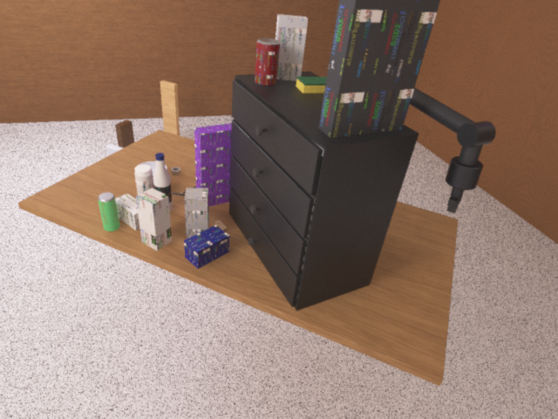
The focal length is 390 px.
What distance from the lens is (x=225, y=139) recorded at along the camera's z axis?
1.402m

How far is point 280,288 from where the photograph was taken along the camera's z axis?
1.189m

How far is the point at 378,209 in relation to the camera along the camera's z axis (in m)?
1.055

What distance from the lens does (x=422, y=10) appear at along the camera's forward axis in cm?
80.0

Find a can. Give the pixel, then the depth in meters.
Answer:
(267, 62), 1.104 meters

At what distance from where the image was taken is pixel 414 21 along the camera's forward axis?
2.648 feet

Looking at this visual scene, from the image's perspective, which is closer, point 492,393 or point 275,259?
point 275,259

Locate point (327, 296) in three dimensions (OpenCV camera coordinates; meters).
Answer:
(0.147, 0.263, 1.177)

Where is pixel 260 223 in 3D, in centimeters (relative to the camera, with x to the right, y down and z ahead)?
(-6.0, 4.6, 123.1)

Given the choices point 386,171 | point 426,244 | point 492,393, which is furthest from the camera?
point 492,393

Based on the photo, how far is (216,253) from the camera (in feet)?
4.188

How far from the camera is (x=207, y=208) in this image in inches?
50.06

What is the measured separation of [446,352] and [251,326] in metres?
1.034

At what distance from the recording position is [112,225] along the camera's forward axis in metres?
1.335

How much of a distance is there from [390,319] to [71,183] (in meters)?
1.315

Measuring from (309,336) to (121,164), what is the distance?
4.122 feet

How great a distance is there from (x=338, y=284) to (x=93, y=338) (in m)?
1.372

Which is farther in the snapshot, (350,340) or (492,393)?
(492,393)

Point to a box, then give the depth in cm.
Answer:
[128,210], 134.3 cm
